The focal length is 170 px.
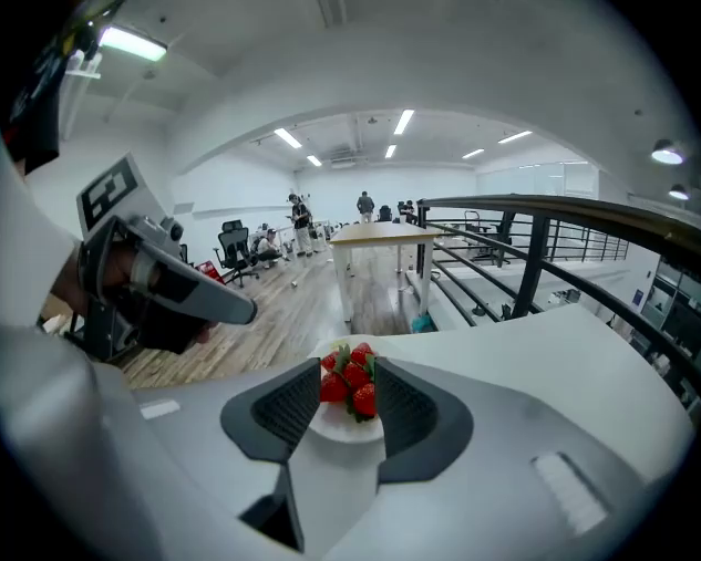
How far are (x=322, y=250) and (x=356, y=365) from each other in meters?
4.515

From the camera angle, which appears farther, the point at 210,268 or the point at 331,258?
the point at 331,258

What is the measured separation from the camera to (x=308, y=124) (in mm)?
2876

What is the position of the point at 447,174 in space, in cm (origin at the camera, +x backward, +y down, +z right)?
(-512.2, -400.6, 369.3)

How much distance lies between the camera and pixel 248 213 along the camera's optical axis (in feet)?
12.855

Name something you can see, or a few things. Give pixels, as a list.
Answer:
- black railing [550, 209]

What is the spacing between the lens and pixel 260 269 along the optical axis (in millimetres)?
3536

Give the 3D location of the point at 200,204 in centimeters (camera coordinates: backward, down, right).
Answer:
(-243.4, -149.3, -294.1)

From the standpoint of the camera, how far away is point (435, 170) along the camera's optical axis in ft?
16.867

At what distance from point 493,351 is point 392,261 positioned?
2890mm

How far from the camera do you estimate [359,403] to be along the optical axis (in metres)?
0.153

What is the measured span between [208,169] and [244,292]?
279.4cm

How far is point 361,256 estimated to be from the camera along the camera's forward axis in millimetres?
3553

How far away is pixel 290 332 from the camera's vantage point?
1.506m

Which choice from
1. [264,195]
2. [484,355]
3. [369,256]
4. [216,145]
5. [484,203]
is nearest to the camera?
[484,355]

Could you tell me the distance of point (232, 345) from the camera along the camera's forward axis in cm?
134.6

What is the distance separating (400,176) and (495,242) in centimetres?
605.3

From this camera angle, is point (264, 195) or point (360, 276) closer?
point (360, 276)
